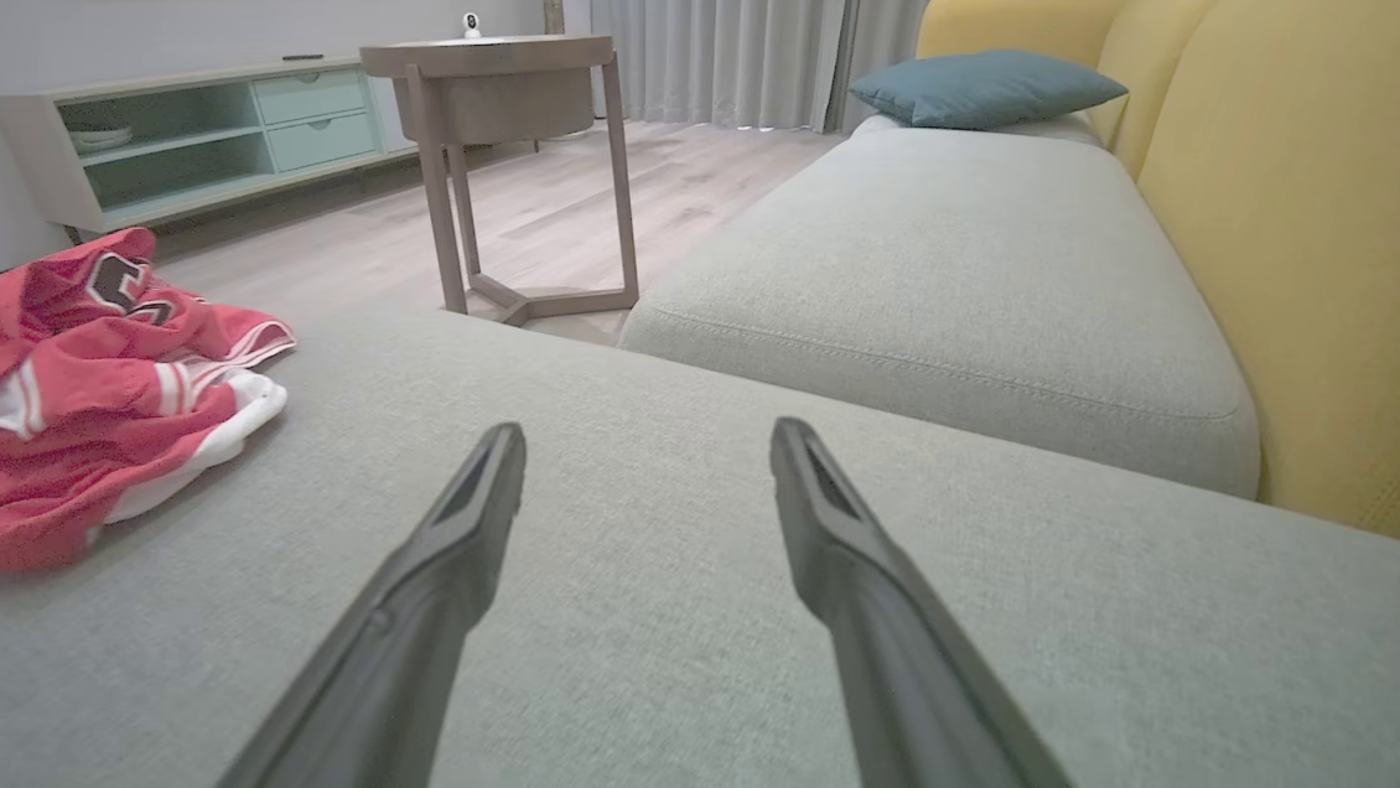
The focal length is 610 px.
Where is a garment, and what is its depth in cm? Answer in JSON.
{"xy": [68, 390], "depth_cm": 30.0}
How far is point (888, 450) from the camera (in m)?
0.34
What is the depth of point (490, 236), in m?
1.95
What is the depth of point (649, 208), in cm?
217.6
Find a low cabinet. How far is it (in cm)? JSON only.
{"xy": [205, 133], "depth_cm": 190.1}
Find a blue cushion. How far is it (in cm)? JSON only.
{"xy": [979, 87], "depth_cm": 136.1}
